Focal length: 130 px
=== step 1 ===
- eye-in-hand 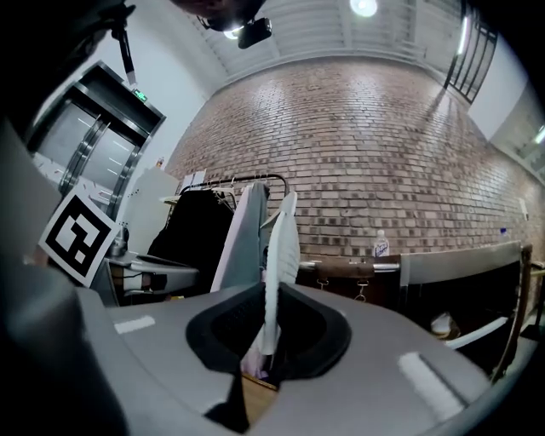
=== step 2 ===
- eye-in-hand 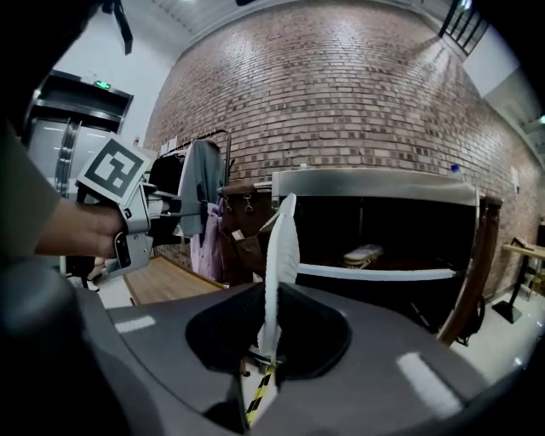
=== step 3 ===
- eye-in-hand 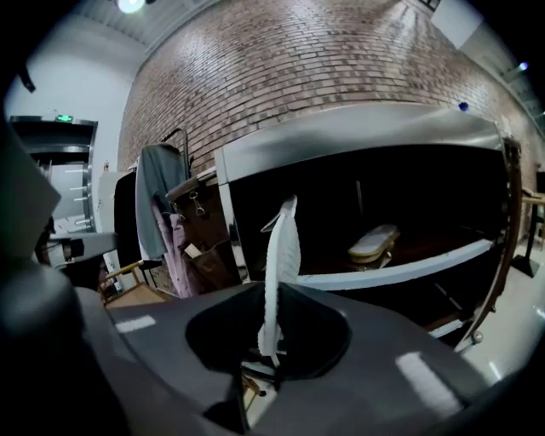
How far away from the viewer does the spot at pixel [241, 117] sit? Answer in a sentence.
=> The estimated depth of the spot at pixel [241, 117] from the camera is 672 mm.
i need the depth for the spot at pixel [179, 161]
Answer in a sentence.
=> In camera coordinates, the spot at pixel [179, 161] has a depth of 652 mm.
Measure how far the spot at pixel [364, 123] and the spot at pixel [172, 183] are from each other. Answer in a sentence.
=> As the crow flies, the spot at pixel [364, 123] to the spot at pixel [172, 183] is 804 mm.
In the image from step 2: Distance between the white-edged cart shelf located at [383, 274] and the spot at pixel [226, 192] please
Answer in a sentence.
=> The real-world distance between the white-edged cart shelf located at [383, 274] and the spot at pixel [226, 192] is approximately 611 mm.
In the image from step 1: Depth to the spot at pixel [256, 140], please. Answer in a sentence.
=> The spot at pixel [256, 140] is at a depth of 1226 mm.
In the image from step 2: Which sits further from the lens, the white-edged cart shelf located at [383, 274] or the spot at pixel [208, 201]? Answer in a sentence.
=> Measured from the camera, the farther of the spot at pixel [208, 201] and the white-edged cart shelf located at [383, 274] is the spot at pixel [208, 201].
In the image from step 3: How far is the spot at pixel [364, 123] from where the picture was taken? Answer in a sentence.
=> Measured from the camera, the spot at pixel [364, 123] is 144 mm away.
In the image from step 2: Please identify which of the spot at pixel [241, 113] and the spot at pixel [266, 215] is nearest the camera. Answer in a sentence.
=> Of the spot at pixel [241, 113] and the spot at pixel [266, 215], nearest the camera position is the spot at pixel [266, 215].
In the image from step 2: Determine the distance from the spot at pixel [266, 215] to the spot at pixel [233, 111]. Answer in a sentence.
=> A straight line from the spot at pixel [266, 215] to the spot at pixel [233, 111] would be 1150 mm long.
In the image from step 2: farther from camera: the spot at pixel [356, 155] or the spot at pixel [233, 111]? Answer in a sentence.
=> Of the spot at pixel [356, 155] and the spot at pixel [233, 111], the camera is farther from the spot at pixel [233, 111].
